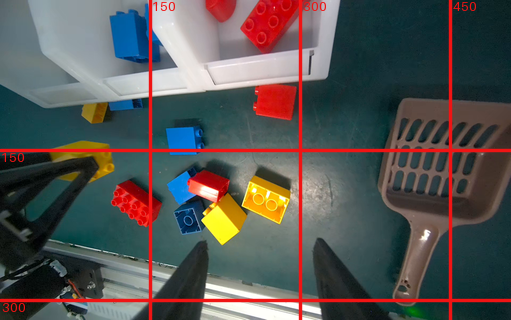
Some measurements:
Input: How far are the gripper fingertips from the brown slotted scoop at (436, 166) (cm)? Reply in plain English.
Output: Measured at the fingertips, my distance to the brown slotted scoop at (436, 166) is 19.8 centimeters.
